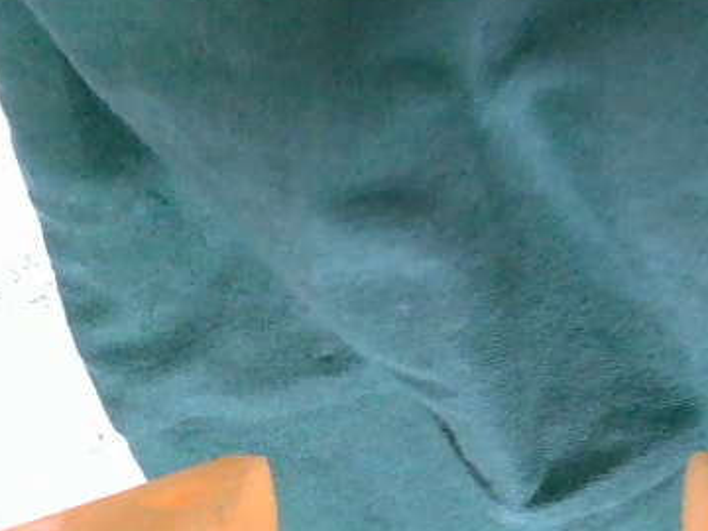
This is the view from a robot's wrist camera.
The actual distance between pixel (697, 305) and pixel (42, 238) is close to 4.5 in.
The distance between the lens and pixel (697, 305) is 5.3 in.
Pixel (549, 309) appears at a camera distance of 5.4 in.
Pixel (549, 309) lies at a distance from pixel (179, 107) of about 2.8 in.
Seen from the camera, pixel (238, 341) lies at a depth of 5.7 in.
